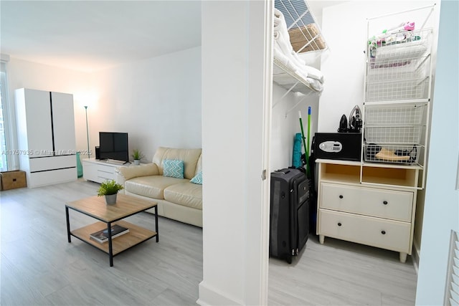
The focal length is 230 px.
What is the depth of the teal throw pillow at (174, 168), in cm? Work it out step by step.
Endpoints: (163, 168), (184, 168)
Real span ~ 32.5 cm
Span in the image = 184 - 163 = 21 px
Depth = focal length * real span / span in the image = 230 * 32.5 / 21 = 356.0 cm
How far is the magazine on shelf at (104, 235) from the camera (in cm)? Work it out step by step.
Endpoints: (93, 240), (126, 227)
Real span ~ 33.8 cm
Span in the image = sqrt((126 - 93)**2 + (240 - 227)**2) = 35 px
Depth = focal length * real span / span in the image = 230 * 33.8 / 35 = 222.1 cm
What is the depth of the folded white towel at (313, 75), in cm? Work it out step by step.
Endpoints: (304, 68), (323, 76)
Real span ~ 19.8 cm
Span in the image = sqrt((323 - 304)**2 + (76 - 68)**2) = 21 px
Depth = focal length * real span / span in the image = 230 * 19.8 / 21 = 216.9 cm
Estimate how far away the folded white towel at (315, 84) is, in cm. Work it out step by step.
Endpoints: (307, 78), (322, 90)
Real span ~ 19.2 cm
Span in the image = sqrt((322 - 307)**2 + (90 - 78)**2) = 19 px
Depth = focal length * real span / span in the image = 230 * 19.2 / 19 = 232.4 cm
